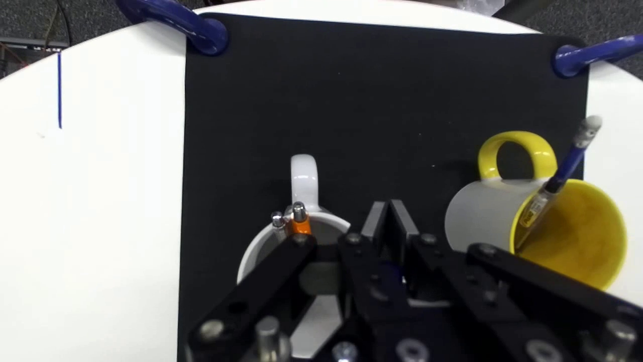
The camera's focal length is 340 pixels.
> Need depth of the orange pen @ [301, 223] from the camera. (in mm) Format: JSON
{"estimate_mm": 195}
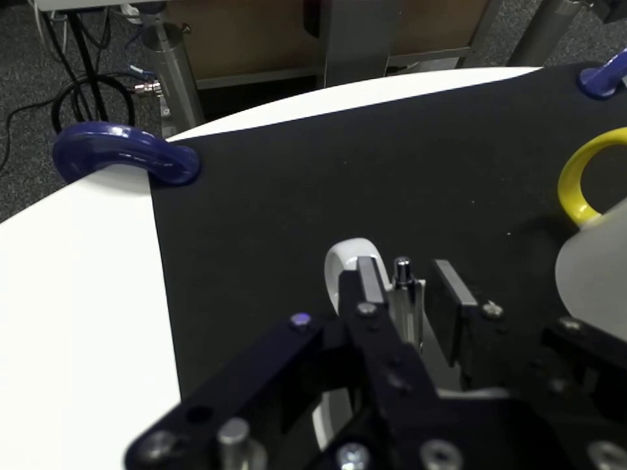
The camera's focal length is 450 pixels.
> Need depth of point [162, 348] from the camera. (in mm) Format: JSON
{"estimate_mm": 260}
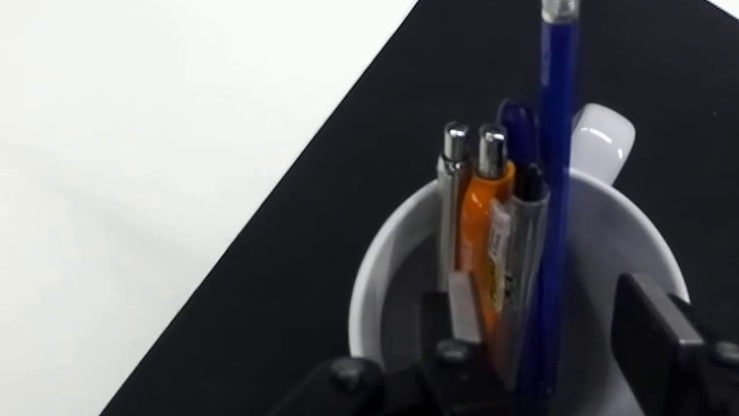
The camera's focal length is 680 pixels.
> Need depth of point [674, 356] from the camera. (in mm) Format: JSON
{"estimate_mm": 120}
